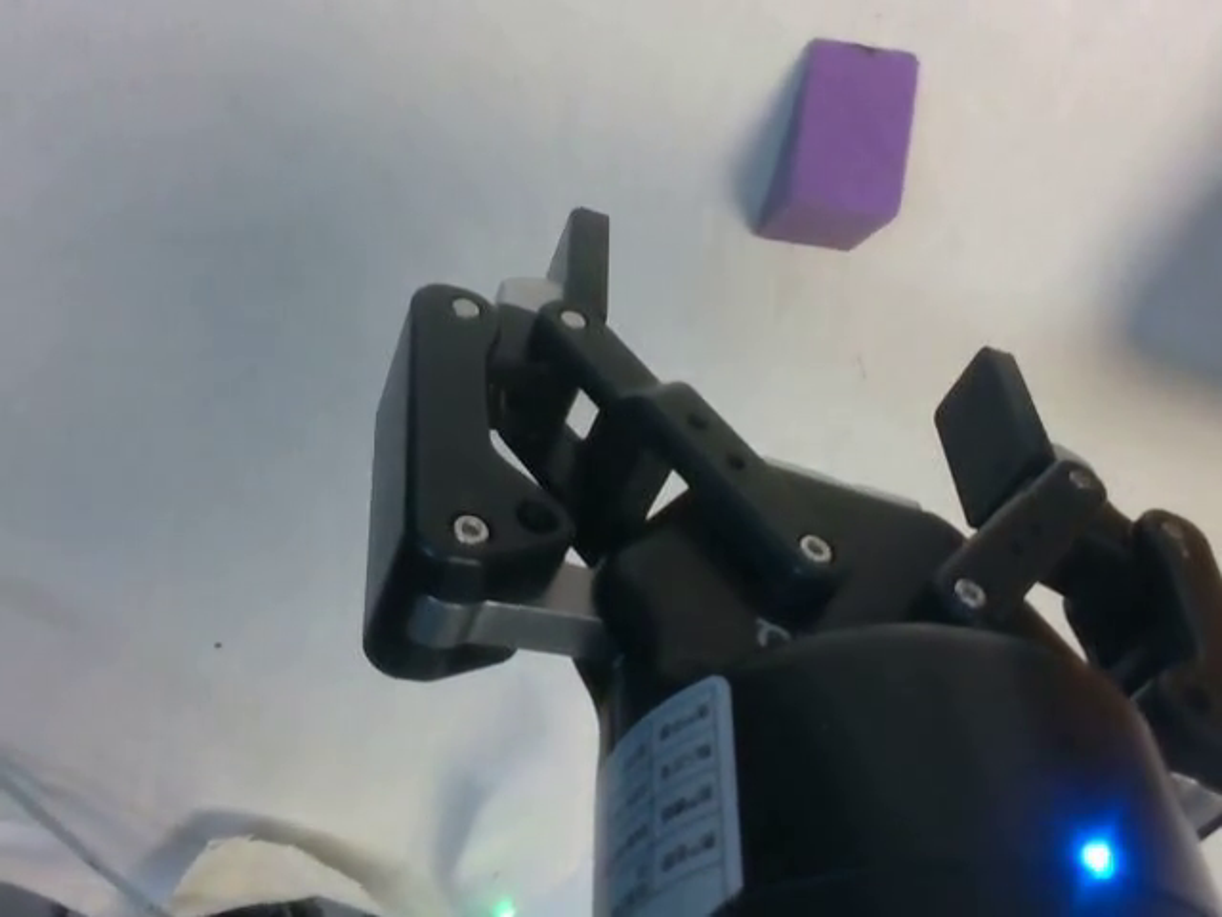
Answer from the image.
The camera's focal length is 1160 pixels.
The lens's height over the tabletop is 29.9 cm.
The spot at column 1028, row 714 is 23.0 cm above the tabletop.
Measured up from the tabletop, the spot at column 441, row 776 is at 0.0 cm.
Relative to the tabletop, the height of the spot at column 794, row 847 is 24.4 cm.
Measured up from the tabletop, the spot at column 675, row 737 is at 22.8 cm.
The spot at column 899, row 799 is 24.1 cm above the tabletop.
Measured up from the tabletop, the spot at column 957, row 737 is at 23.4 cm.
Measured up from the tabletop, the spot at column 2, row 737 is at 0.0 cm.
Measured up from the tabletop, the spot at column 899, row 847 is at 24.5 cm.
